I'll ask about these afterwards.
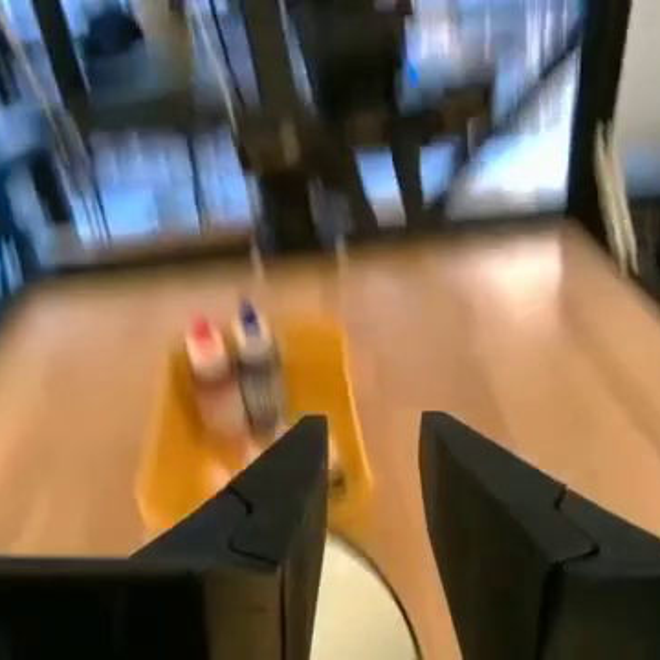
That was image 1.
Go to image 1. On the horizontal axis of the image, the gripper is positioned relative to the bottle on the right.
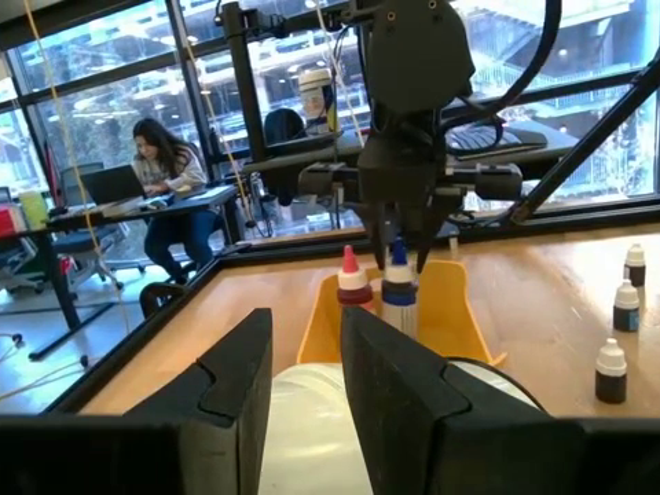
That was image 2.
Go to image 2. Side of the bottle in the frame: right.
